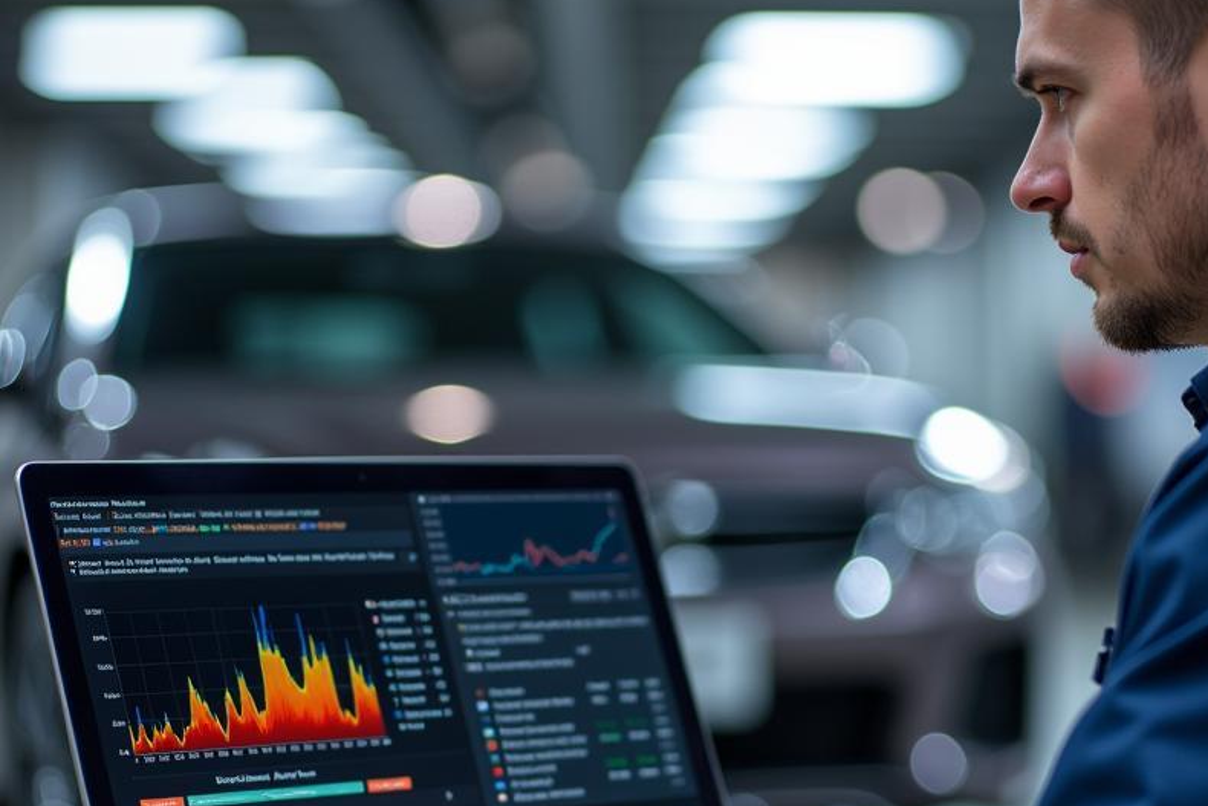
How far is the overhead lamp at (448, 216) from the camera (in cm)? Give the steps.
Opposite edges: (395, 211), (500, 211)
Physical size ≈ 25.7 cm
Size in pixels = 500 - 395 = 105 px
Focal length ≈ 2200 px
Distance = focal length * physical size / size in pixels = 2200 * 25.7 / 105 = 538.5 cm
